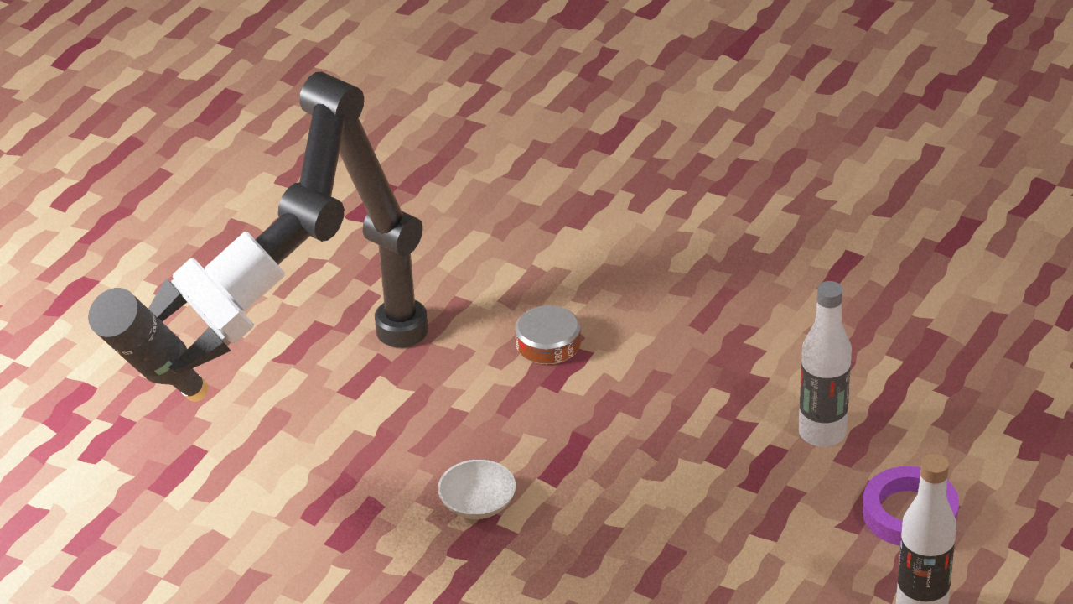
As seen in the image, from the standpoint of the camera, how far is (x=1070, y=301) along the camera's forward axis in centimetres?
335.7

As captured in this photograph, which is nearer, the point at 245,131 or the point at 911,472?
the point at 911,472

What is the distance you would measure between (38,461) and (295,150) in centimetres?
69.1

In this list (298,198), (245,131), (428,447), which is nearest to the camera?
(298,198)

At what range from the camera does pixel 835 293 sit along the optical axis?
3.031 m

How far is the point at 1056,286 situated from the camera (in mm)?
3381

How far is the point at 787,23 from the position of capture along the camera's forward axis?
152.36 inches

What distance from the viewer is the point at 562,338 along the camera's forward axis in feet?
10.772

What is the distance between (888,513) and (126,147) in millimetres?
1295

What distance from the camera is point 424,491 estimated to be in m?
3.130

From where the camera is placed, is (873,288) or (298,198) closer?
(298,198)

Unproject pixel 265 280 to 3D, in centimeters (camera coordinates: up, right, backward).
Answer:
(2.5, -31.2, -292.6)

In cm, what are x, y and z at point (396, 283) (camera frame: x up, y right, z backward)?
(2.3, -18.1, -327.7)

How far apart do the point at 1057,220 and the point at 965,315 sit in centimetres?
24.4

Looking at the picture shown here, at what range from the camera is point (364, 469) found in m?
3.163

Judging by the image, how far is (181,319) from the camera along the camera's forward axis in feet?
11.132

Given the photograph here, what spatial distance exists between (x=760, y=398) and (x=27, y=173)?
1138 mm
